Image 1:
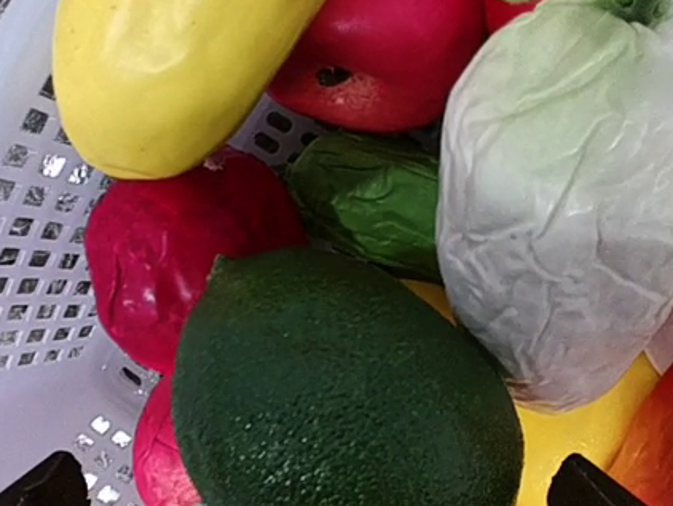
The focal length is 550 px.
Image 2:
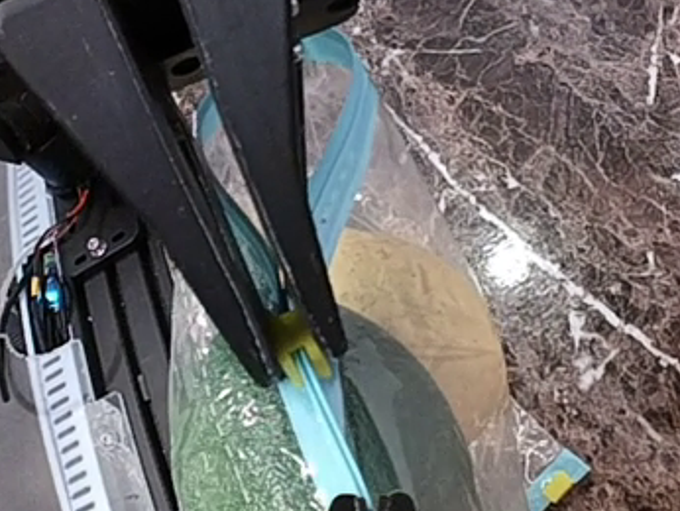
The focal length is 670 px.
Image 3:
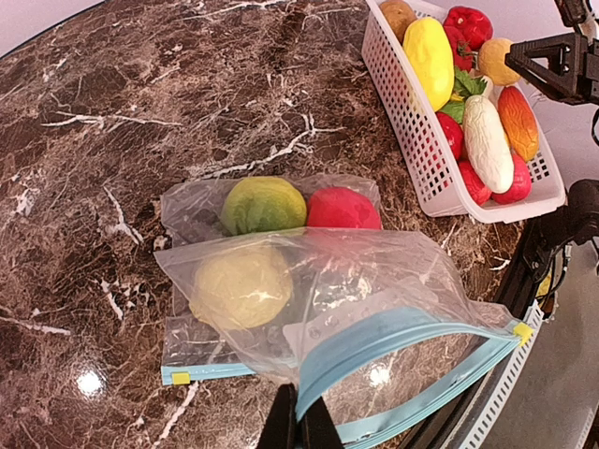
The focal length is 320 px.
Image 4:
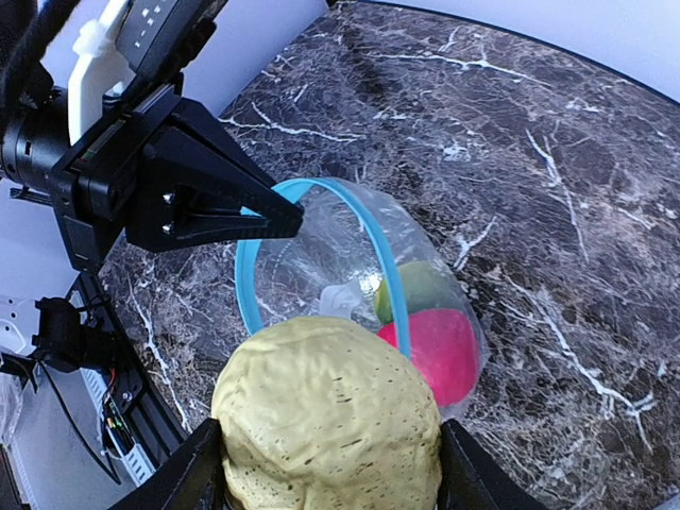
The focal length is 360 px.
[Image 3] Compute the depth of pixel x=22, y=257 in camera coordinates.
235 millimeters
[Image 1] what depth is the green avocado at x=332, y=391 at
86 millimeters
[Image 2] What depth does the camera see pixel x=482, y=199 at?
389 millimeters
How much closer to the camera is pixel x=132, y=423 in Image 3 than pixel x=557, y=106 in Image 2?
173 millimeters
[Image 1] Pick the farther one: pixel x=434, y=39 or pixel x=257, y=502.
pixel x=434, y=39
